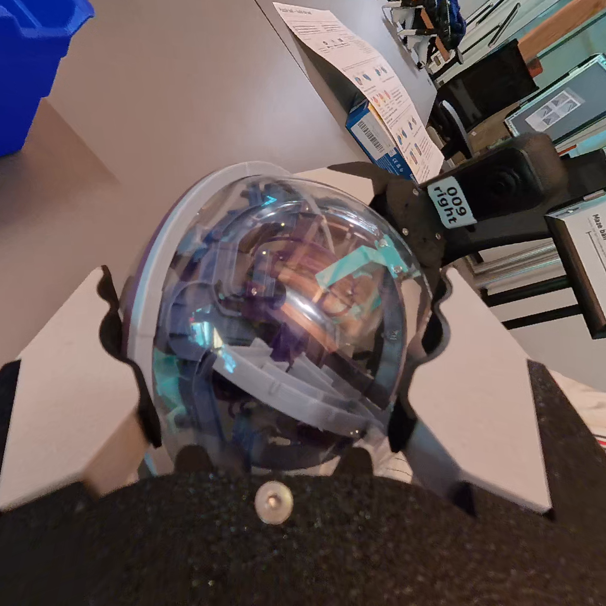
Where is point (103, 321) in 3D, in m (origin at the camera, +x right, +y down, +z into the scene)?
(-0.060, 0.005, 0.088)

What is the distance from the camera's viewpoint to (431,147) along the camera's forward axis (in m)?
0.747

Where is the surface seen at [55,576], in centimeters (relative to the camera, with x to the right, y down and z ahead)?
(-3.4, 3.7, 4.1)

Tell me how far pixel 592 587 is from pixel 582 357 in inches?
128.54

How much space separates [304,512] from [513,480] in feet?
0.129

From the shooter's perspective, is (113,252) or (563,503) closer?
(563,503)

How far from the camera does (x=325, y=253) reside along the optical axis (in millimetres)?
122

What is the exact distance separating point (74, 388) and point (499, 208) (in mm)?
249

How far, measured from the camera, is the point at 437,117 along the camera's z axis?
1.158 metres

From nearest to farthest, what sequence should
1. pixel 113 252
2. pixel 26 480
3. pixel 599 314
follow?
pixel 26 480
pixel 113 252
pixel 599 314

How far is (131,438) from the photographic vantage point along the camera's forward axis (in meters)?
0.064

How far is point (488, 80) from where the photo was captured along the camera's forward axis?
2401mm

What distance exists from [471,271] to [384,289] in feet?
13.907

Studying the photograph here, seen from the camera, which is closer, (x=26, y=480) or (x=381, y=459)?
(x=26, y=480)

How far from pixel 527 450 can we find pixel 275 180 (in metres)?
0.121

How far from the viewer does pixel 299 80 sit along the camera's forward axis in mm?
461

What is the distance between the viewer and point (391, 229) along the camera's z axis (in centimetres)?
15.3

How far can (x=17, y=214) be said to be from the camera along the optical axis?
0.160m

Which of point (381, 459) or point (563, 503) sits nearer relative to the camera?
point (563, 503)

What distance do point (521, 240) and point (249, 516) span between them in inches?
43.32

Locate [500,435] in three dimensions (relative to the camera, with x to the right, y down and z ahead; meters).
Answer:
(0.040, 0.027, 0.070)

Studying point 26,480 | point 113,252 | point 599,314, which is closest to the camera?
point 26,480

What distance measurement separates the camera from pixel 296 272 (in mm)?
116
